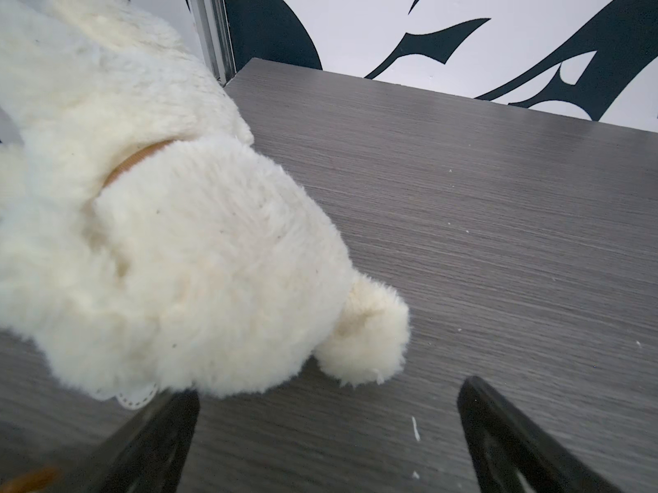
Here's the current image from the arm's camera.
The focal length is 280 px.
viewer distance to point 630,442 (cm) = 15.4
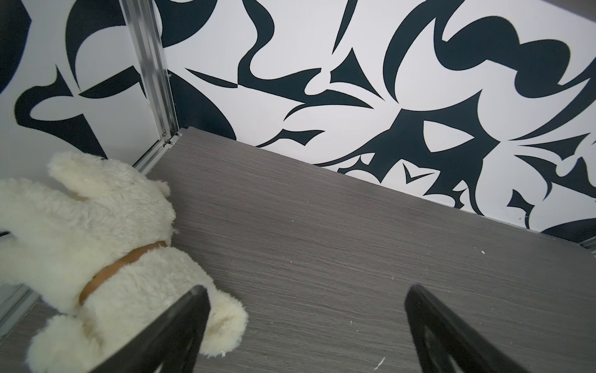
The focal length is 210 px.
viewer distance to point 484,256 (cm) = 46.6
